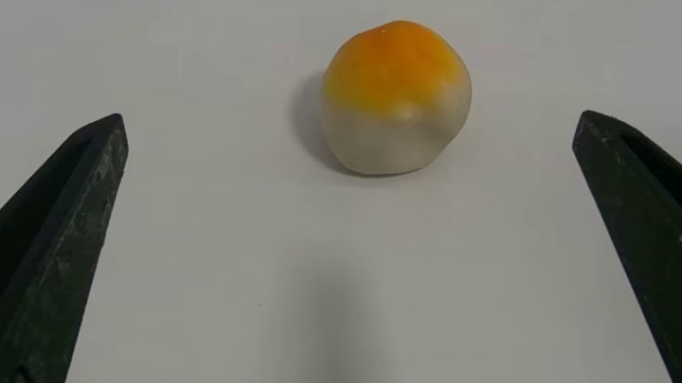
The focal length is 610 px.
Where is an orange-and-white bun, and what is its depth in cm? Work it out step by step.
Location: (398, 84)
Edge pixels: (396, 21), (396, 172)
Size in the image = 172 − 21 = 151 px
True size ≈ 5.8 cm
Distance = focal length × true size / size in the image = 610 × 5.8 / 151 = 23.4 cm
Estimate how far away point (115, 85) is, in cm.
26.6
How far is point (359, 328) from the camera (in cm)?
18.9
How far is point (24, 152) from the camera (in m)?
0.236
